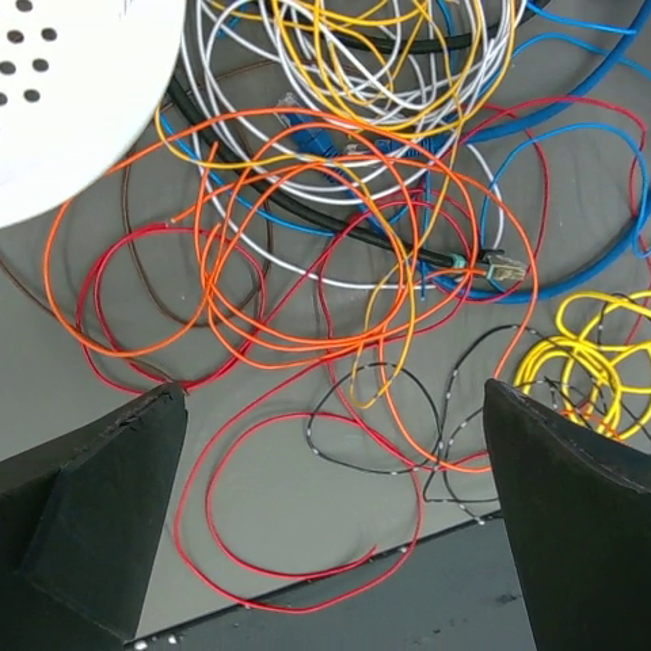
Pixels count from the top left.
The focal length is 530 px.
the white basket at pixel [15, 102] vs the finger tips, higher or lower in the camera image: higher
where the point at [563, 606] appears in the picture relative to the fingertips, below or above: below
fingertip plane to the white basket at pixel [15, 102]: 11.6 centimeters
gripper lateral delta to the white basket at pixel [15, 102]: 12.4 centimeters left
